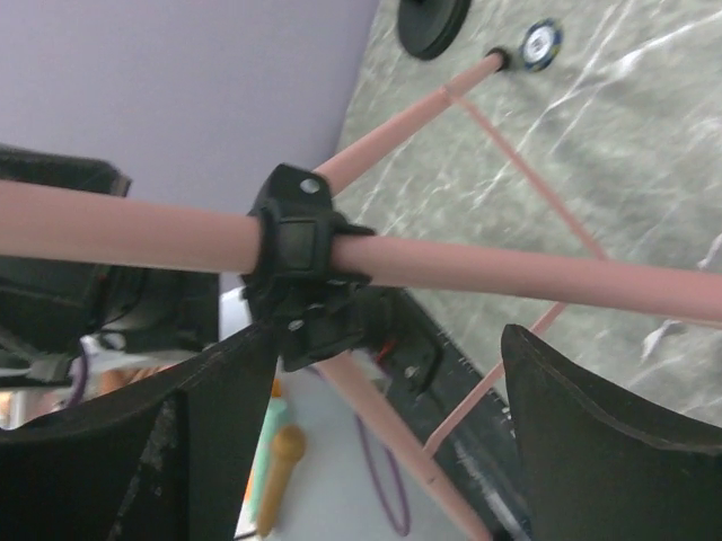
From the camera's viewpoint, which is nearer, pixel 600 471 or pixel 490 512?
pixel 600 471

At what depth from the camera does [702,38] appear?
267mm

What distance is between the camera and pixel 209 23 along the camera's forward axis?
58.6 centimetres

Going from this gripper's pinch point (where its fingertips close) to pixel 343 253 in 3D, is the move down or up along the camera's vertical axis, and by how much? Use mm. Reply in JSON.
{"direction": "up", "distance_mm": 23}

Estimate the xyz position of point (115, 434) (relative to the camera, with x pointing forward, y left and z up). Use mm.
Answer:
(68, 32, -22)

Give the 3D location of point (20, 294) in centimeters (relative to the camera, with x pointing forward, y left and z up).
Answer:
(15.1, 9.8, -0.7)

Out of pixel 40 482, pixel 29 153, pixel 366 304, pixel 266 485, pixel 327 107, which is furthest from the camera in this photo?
pixel 266 485

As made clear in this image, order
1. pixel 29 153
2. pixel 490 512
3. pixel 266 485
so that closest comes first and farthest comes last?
pixel 29 153, pixel 490 512, pixel 266 485

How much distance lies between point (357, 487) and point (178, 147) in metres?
0.472

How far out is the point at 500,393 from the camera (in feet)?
1.273

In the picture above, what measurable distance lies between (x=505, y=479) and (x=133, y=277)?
0.305 metres

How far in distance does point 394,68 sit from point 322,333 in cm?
48.5

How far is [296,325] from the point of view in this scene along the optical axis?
160 mm

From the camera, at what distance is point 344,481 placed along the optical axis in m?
0.598

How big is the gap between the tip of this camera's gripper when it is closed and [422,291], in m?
0.349

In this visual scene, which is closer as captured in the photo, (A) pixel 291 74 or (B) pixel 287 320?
(B) pixel 287 320

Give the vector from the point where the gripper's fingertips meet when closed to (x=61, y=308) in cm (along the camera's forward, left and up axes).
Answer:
(1.6, 10.4, 0.6)

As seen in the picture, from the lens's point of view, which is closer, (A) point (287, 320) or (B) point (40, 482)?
(B) point (40, 482)

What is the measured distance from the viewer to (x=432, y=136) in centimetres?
49.3

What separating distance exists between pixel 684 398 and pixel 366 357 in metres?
0.345

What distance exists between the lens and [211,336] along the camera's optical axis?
0.335m

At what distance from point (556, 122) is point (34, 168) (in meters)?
0.331

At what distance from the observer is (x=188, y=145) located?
2.119ft

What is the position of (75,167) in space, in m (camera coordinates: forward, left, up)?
(0.157, 0.087, 0.032)

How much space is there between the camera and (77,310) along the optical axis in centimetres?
17.0

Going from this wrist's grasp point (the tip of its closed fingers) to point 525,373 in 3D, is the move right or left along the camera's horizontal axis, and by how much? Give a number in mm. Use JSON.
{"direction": "right", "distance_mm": 29}

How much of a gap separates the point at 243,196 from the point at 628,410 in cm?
68.0
